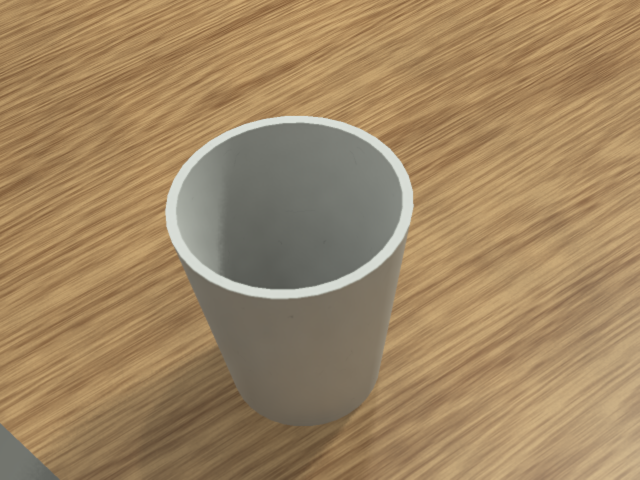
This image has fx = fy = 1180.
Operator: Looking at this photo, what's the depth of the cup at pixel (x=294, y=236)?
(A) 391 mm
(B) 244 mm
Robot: A
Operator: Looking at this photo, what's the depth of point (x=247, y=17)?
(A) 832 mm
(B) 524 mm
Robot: B
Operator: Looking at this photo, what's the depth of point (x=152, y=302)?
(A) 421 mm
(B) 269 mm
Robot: A
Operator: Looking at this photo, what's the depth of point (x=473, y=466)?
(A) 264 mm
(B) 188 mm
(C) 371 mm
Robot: C
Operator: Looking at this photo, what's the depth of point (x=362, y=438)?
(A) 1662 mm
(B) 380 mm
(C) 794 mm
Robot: B
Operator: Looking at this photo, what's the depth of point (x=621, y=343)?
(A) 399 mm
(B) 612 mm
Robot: A
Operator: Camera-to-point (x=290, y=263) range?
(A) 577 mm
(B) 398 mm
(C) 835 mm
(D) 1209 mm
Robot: B
